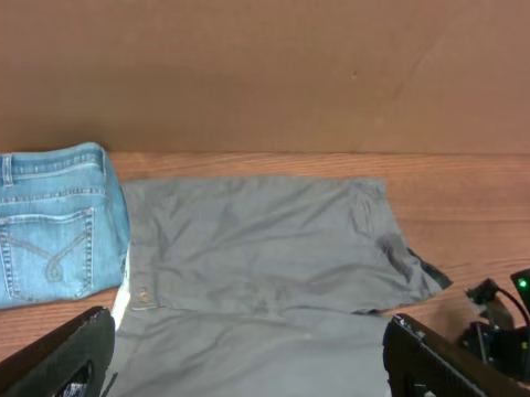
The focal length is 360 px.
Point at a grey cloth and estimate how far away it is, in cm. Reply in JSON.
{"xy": [271, 254], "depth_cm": 63.3}
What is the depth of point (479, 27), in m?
0.509
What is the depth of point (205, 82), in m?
0.548
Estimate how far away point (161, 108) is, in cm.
59.1
